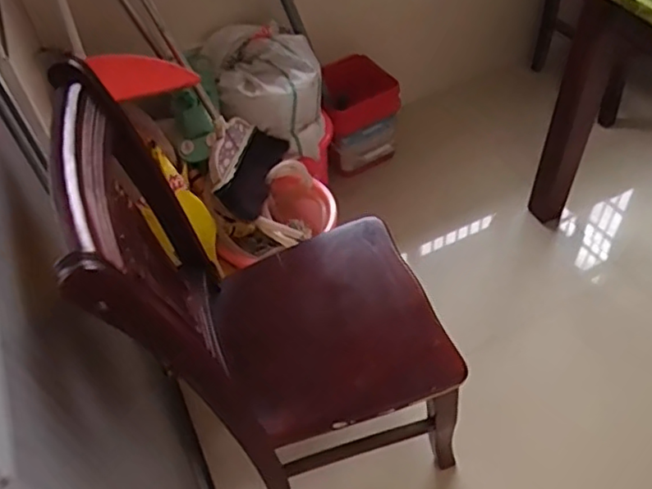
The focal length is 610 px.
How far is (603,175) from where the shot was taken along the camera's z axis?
95.04 inches

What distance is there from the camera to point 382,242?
4.332ft

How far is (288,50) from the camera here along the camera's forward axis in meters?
1.75

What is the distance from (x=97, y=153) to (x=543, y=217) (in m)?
1.51

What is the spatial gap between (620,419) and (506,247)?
2.256 ft

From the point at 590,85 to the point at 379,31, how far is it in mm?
887

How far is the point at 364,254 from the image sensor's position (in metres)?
1.30

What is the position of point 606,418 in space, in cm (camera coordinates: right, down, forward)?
(75.9, 47.0, 164.7)

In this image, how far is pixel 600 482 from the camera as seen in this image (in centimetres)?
160.7

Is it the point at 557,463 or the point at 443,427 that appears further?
the point at 557,463

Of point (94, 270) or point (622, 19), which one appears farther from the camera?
point (622, 19)

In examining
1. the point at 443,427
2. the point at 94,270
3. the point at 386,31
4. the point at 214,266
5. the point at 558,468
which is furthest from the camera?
the point at 386,31

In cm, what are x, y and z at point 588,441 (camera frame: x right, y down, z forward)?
(71.2, 53.4, 165.2)

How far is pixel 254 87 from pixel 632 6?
3.208ft

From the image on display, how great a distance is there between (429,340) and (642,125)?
1521mm

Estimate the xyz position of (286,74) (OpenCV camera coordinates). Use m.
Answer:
(-0.112, -0.488, 1.745)

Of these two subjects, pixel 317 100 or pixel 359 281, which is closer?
pixel 359 281

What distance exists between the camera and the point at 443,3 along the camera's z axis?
2.23 metres

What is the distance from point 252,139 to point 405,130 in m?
0.86

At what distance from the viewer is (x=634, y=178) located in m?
2.29

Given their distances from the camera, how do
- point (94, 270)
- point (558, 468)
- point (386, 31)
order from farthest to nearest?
point (386, 31), point (558, 468), point (94, 270)

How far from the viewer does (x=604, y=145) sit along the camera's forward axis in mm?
2339

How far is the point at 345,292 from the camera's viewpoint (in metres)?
1.28
